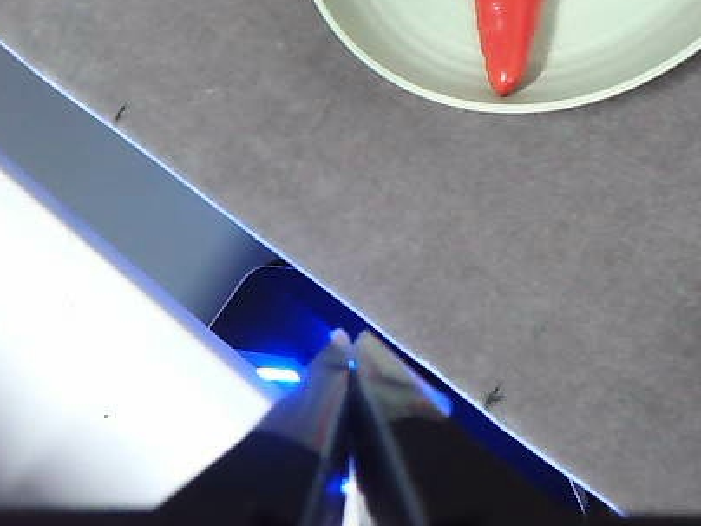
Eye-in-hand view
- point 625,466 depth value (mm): 297
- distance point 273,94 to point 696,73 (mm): 177
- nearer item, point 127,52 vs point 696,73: point 696,73
